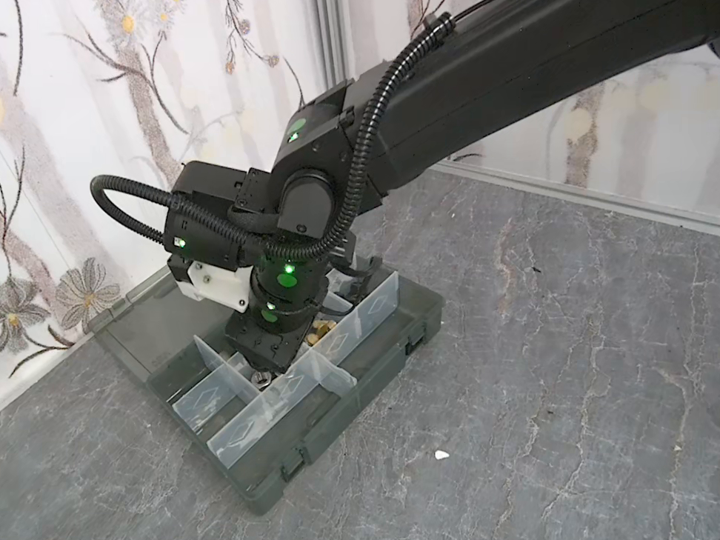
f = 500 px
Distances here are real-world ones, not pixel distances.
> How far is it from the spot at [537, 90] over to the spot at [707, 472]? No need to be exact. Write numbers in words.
thirty-eight centimetres
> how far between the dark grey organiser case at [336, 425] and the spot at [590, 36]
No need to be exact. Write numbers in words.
thirty-seven centimetres
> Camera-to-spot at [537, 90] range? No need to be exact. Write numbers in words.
twenty-seven centimetres
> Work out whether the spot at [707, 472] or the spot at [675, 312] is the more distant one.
the spot at [675, 312]
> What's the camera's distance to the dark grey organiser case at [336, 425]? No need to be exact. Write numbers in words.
fifty centimetres
